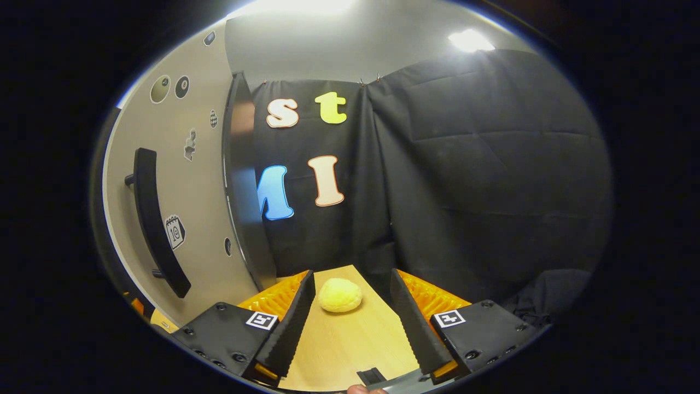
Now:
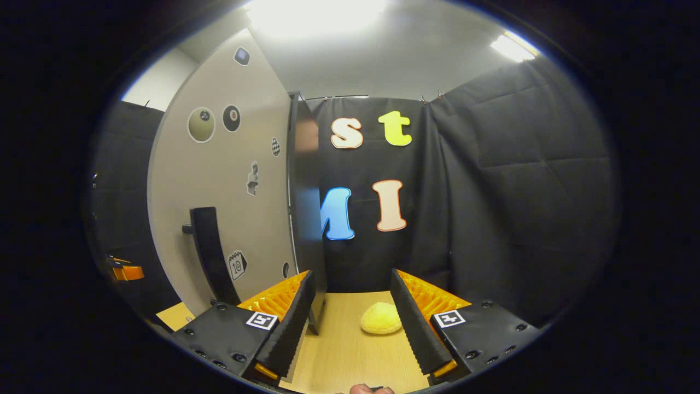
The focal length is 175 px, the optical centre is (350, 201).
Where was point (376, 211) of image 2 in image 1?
[313, 187]
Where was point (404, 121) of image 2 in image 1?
[341, 100]
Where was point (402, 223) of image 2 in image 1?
[340, 197]
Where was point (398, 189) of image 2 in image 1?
[333, 164]
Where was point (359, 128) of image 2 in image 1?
[295, 108]
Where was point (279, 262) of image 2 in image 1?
[220, 237]
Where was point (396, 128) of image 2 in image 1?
[332, 108]
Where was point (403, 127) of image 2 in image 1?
[339, 106]
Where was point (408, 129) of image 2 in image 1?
[344, 108]
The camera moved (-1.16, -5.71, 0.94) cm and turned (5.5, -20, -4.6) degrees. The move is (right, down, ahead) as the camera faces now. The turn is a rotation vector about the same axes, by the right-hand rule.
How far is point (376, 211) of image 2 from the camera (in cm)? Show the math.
Same point in image 1: (313, 187)
Lens distortion: small
With the camera's turn undone = (313, 187) rotated by (-5.5, 20, 4.6) degrees = (375, 204)
Parallax in y = 204 - 211 = -7 px, too small to triangulate
Depth by eye ≈ 93.7 cm
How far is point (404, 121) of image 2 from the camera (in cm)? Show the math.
Same point in image 1: (341, 100)
Lens distortion: too large to triangulate
Depth by eye ≈ 100.0 cm
